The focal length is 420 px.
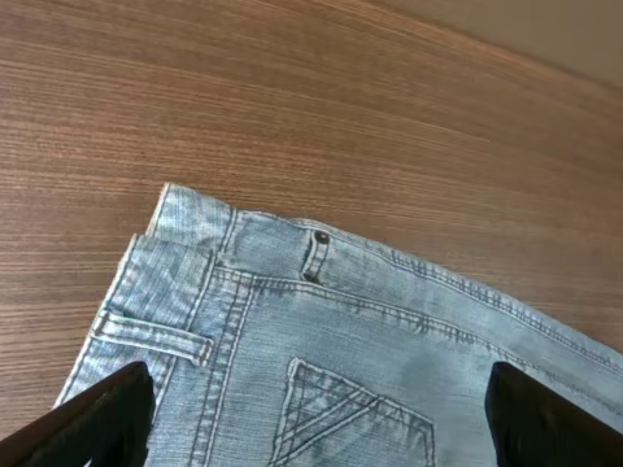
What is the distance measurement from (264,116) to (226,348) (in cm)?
14.9

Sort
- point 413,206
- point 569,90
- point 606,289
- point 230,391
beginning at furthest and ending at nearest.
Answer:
point 569,90
point 606,289
point 413,206
point 230,391

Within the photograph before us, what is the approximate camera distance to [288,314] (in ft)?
0.720

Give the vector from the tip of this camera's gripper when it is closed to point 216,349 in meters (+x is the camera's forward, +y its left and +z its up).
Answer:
(0.106, 0.047, -0.021)

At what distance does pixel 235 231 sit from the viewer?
0.226 meters

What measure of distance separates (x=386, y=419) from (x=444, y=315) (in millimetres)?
84

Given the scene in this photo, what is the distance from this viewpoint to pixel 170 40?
0.261 metres

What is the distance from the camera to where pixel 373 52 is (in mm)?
319

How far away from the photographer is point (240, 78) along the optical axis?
0.273 metres

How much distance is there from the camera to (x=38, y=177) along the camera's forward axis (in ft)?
0.714

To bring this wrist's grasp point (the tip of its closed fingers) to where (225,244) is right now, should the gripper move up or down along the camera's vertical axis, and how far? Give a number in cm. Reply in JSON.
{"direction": "up", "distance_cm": 2.8}

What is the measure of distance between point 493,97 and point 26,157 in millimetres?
344

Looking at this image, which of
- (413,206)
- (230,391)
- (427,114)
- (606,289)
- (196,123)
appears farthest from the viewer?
(606,289)

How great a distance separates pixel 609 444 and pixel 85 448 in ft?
0.268

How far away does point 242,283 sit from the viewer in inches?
8.31

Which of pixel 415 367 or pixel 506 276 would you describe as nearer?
pixel 415 367

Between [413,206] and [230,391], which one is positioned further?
[413,206]

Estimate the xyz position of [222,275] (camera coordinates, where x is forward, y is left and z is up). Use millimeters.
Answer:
(207, 43, -21)

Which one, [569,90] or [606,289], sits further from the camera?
[569,90]

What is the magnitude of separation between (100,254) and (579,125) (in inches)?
16.74

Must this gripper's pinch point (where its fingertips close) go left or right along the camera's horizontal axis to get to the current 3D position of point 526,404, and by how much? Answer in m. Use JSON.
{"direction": "right", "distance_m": 0.038}

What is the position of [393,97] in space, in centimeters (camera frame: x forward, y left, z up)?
(31.7, -6.3, 10.3)

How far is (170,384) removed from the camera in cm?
18.6

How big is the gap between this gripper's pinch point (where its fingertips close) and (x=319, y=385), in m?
0.134

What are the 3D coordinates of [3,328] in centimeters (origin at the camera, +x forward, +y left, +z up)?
(19.8, 14.3, -4.4)

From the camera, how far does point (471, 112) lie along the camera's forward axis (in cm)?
34.5

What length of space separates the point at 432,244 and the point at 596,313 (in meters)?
0.174
